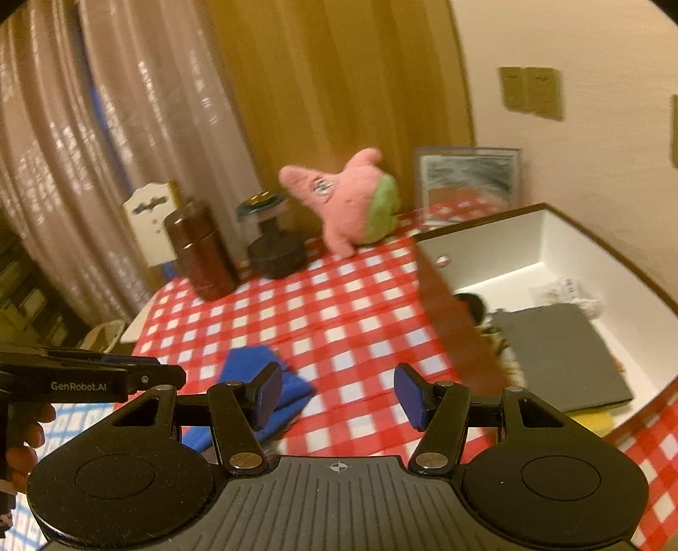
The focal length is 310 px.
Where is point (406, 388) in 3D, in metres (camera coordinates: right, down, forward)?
(0.026, 0.037, 0.116)

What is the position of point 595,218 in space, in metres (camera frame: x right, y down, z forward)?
(0.405, -0.119, 0.364)

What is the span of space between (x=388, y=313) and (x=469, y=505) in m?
0.44

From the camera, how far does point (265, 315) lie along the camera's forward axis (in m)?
0.56

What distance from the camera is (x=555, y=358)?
0.29 meters

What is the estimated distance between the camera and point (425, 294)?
43.0cm

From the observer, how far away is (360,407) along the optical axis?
362mm

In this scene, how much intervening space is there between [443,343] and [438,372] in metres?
0.04

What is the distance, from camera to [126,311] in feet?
5.54

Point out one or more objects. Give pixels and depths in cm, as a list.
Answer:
- small packet [568, 293]: 36.3 cm
- white chair [151, 225]: 130.1 cm
- folded grey cloth [559, 352]: 29.4 cm

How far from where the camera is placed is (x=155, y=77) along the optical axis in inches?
40.27

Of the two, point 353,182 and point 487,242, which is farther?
point 353,182

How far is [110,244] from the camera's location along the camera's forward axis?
1431 millimetres

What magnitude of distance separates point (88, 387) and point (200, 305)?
520 mm

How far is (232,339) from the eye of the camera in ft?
1.72

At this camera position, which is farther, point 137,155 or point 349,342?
point 137,155

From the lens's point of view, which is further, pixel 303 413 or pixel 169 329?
pixel 169 329

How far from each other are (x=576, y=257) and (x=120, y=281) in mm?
2069
